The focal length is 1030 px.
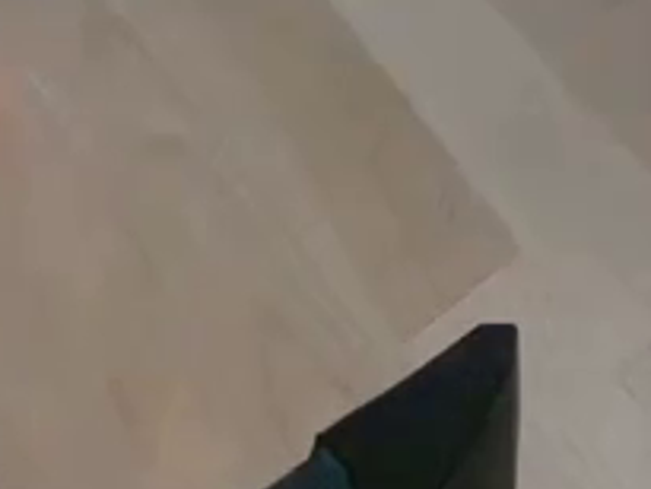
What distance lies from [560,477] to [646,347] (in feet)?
0.148

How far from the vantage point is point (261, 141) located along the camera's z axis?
1.308ft

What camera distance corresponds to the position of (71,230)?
0.423 m

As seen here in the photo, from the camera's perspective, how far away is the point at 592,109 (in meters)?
0.336

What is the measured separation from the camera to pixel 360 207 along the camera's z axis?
0.364 metres

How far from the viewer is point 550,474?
290 mm

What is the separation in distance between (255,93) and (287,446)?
0.471 feet

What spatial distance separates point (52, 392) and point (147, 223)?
67 millimetres

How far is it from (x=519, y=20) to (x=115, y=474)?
207mm

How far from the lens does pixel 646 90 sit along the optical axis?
32.9cm

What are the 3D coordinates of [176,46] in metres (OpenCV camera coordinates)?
(-0.059, -0.082, 0.444)

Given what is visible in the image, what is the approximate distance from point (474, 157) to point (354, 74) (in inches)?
2.64

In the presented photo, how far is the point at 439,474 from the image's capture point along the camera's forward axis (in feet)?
0.231

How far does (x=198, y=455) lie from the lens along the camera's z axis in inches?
13.78

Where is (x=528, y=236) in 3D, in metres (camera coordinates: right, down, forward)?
(0.066, -0.002, 0.327)

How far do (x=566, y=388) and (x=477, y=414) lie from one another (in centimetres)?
22.8

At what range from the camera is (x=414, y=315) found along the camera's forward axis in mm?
334

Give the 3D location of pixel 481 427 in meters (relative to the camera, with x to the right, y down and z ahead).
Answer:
(0.012, 0.014, 0.078)
